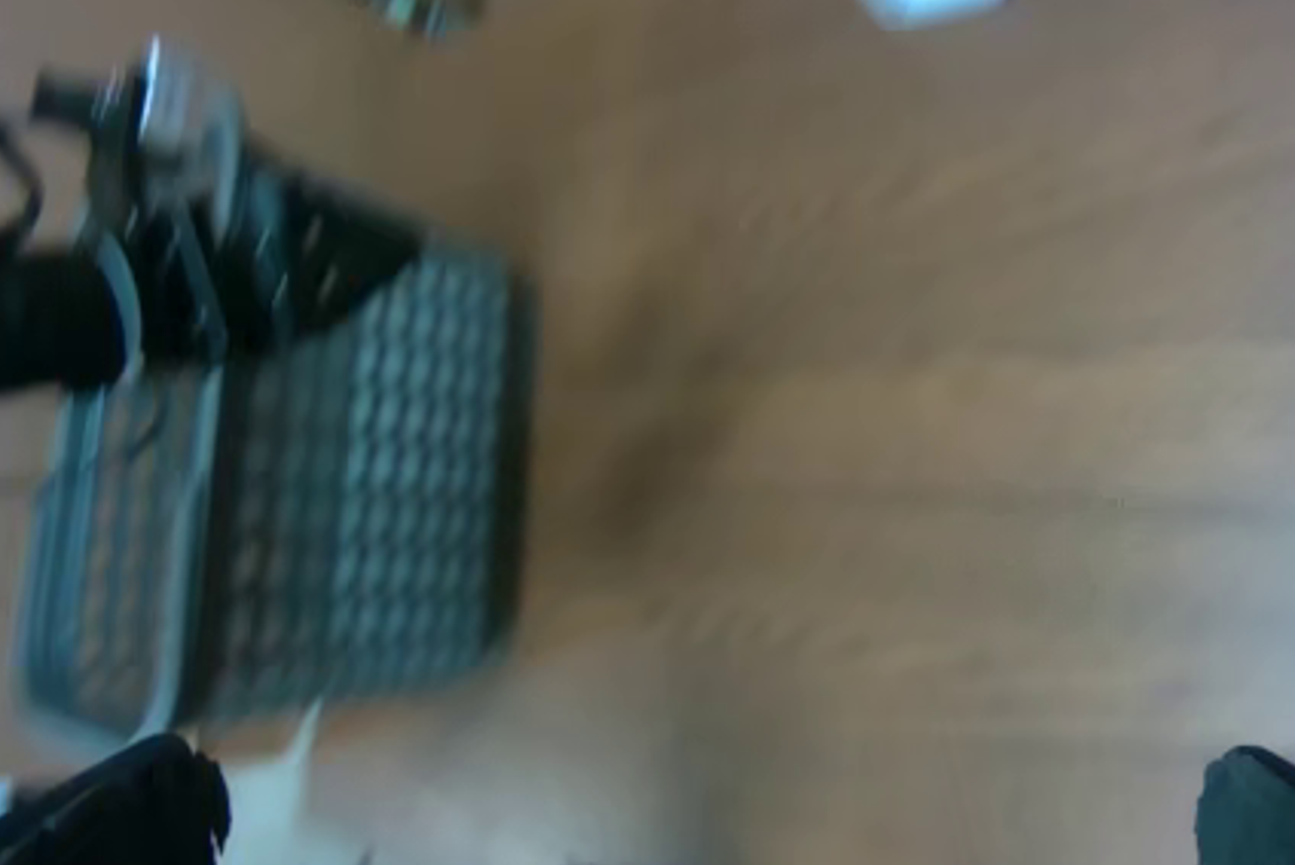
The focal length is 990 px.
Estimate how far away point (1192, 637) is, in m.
0.473
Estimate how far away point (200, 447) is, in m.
0.589
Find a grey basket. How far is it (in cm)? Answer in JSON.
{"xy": [282, 508], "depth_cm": 62.9}
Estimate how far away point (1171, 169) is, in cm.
51.2
